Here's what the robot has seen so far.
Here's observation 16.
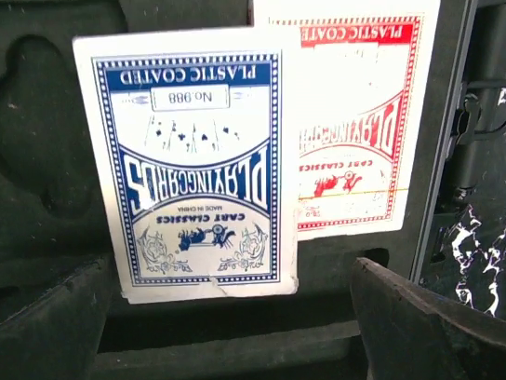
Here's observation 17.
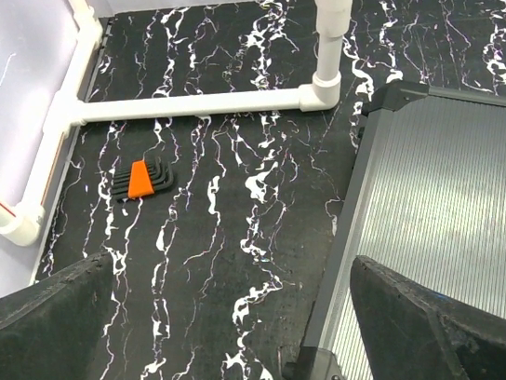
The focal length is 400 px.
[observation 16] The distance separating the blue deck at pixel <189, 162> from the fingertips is 43 millimeters.
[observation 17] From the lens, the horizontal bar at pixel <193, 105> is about 530 millimeters away.
